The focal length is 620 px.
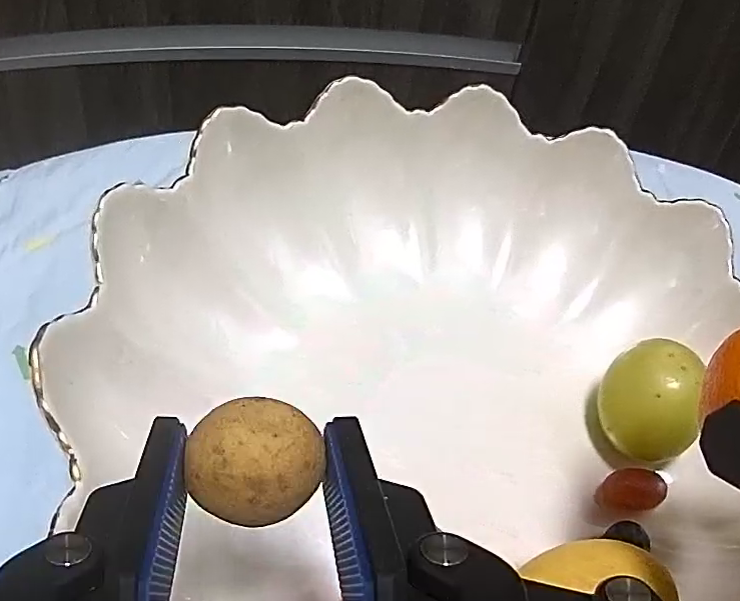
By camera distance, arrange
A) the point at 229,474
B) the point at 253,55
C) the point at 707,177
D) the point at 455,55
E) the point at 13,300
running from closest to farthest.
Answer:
the point at 229,474, the point at 13,300, the point at 707,177, the point at 253,55, the point at 455,55

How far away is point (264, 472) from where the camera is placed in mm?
105

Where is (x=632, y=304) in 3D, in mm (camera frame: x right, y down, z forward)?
(124, 3, 270)

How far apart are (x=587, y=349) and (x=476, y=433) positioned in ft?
0.24

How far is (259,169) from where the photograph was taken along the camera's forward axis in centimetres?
23.9

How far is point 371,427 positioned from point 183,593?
0.10 meters

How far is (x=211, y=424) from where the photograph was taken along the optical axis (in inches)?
4.31

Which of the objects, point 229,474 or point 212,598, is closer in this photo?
point 229,474

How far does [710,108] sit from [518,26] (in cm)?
31.5

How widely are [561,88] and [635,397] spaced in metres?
0.51

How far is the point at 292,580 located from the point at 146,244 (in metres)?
0.12

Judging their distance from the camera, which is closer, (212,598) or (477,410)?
(212,598)

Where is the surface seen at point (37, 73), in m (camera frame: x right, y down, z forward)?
(-0.314, -0.222, 0.500)

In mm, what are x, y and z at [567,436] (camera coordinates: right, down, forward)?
(83, 56, 242)

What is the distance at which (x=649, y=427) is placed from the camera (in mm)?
215

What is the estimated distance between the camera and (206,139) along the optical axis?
0.731ft

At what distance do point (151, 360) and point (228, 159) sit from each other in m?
0.09

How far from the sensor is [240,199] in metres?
0.23

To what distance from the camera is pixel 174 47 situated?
1.687 feet

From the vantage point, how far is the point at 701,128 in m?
0.71

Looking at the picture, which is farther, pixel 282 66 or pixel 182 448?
pixel 282 66

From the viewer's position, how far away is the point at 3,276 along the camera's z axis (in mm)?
238

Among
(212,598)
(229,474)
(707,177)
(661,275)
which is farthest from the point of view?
(707,177)
